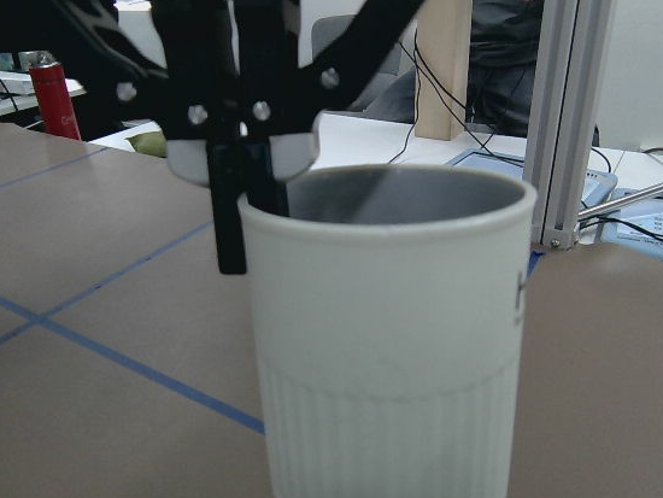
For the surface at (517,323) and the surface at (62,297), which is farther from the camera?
the surface at (62,297)
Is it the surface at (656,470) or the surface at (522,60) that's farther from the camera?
the surface at (522,60)
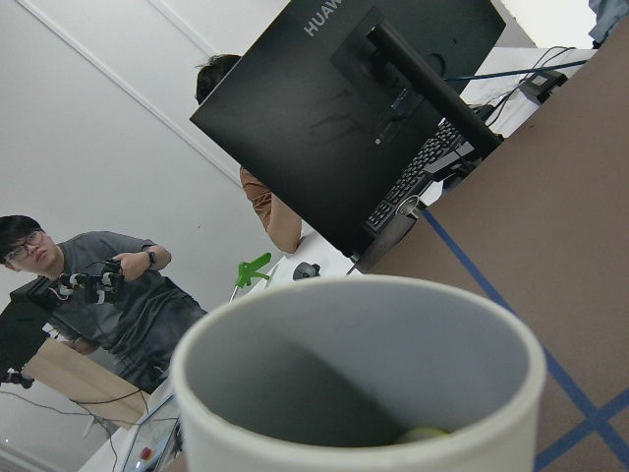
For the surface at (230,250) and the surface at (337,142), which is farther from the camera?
the surface at (230,250)
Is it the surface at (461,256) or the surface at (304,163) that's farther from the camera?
the surface at (304,163)
